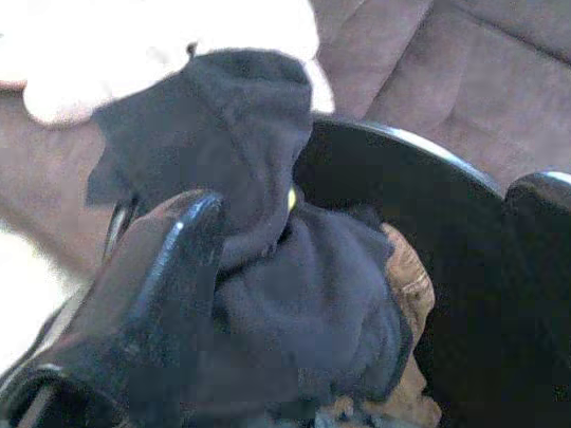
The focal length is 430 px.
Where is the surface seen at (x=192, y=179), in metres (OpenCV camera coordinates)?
(-0.045, -0.017, 0.215)

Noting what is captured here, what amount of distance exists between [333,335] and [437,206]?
0.198 m

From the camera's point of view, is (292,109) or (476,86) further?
(476,86)

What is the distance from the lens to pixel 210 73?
247 mm

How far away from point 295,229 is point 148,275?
6.68 inches

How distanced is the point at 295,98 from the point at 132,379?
0.205m

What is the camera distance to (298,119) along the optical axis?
0.809 ft

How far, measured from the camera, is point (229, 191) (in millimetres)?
207

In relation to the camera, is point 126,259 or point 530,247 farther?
point 530,247

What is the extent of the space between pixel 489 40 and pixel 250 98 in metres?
0.777

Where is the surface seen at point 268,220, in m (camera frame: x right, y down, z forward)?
(-0.008, 0.003, 0.205)

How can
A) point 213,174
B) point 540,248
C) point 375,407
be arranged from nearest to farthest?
point 540,248
point 213,174
point 375,407

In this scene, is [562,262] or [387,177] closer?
[562,262]

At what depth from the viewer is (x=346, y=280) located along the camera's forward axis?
0.788 feet

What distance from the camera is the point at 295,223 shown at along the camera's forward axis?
0.235m

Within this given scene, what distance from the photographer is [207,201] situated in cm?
9.4

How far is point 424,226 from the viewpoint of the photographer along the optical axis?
0.391 metres

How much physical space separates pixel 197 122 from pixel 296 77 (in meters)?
0.064

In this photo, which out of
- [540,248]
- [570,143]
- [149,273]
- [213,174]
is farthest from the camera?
[570,143]

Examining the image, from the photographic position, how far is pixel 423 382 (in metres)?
0.399

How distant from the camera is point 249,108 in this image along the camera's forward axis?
0.766 feet

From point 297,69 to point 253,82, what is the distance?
0.029m

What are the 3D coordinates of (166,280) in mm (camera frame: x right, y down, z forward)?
(-18, 10, 68)
